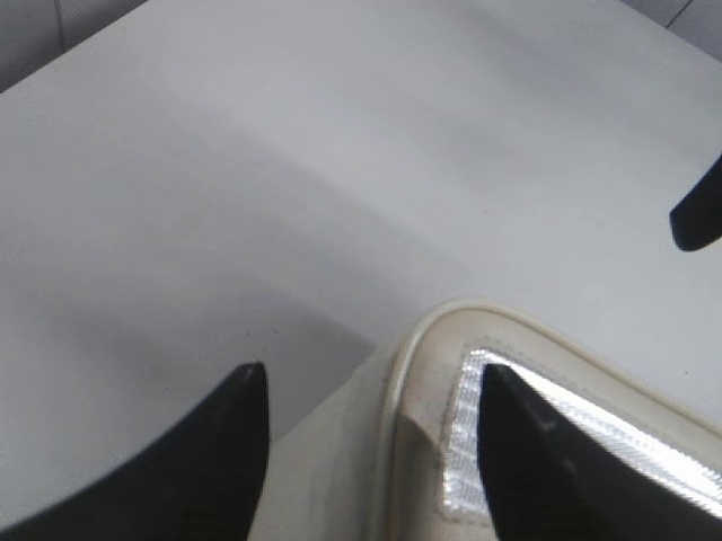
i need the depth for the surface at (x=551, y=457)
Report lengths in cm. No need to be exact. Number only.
8
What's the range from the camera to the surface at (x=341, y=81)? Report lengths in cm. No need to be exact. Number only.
40
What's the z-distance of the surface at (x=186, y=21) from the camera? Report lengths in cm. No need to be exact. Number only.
38
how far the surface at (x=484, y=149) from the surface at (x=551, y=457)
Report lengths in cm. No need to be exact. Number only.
36
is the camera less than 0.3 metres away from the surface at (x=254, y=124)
No
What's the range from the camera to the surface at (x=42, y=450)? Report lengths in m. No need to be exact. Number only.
0.23
